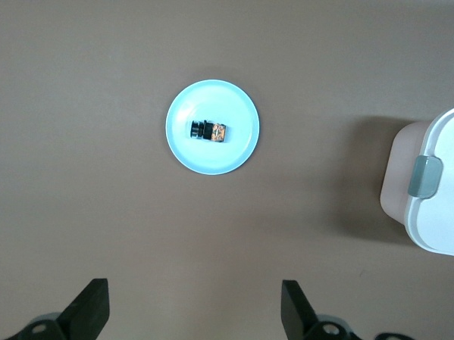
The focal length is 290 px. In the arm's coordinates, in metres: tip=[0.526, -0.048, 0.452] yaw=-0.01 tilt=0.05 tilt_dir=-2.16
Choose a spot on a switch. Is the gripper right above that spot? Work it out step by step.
Switch: pixel (209, 132)
Going straight down, the gripper lands at: (215, 186)
Gap right in the picture ≈ -0.008 m
Gap up in the picture ≈ 0.111 m
Picture right, in the arm's axes = (cos(yaw), sin(yaw)) = (cos(-0.01), sin(-0.01)) = (1.000, -0.010)
Picture up, in the arm's axes = (-sin(yaw), cos(yaw)) = (0.010, 1.000)
Move = gap right * picture right + gap up * picture up = -0.008 * (1.000, -0.010) + 0.111 * (0.010, 1.000) = (-0.007, 0.111) m
Goal = tip + move = (0.526, -0.048) + (-0.007, 0.111) = (0.519, 0.063) m
Length of the move = sqrt((-0.007)^2 + 0.111^2) = 0.111 m
Lined up (within 0.02 m)? 0.111 >= 0.02, so no
